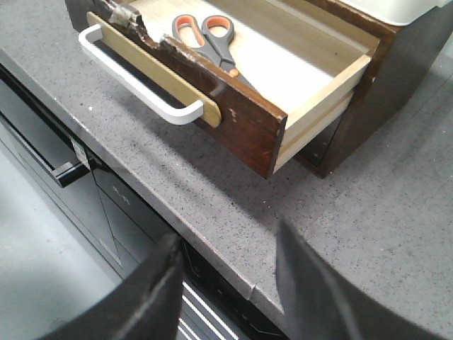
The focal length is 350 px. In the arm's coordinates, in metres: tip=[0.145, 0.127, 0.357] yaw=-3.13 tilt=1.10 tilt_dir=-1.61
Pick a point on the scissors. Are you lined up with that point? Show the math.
Scissors: pixel (214, 47)
Where the gripper would land if it went straight down: below the picture
Gap right in the picture ≈ -0.006 m
Gap up in the picture ≈ 0.315 m
Picture right, in the arm's axes = (cos(yaw), sin(yaw)) = (cos(-3.13), sin(-3.13)) = (-1.000, -0.012)
Picture up, in the arm's axes = (-sin(yaw), cos(yaw)) = (0.012, -1.000)
Move = gap right × picture right + gap up × picture up = -0.006 × (-1.000, -0.012) + 0.315 × (0.012, -1.000) = (0.010, -0.315) m
New position = tip + move = (0.145, 0.127) + (0.010, -0.315) = (0.155, -0.188) m
Distance to move = √(0.010² + (-0.315)²) = 0.315 m
Lined up (within 0.02 m)? 0.315 ≥ 0.02, so no
